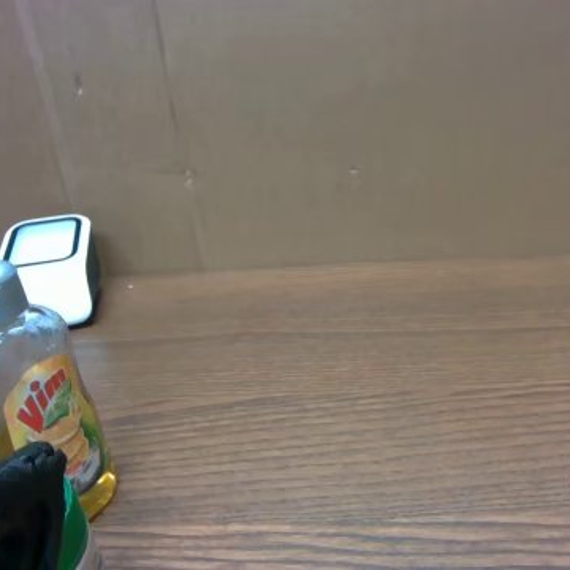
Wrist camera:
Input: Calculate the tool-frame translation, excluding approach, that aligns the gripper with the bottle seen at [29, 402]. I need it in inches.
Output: left by 6.2 inches, down by 3.8 inches
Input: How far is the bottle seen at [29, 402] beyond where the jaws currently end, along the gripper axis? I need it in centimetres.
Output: 14.3 centimetres
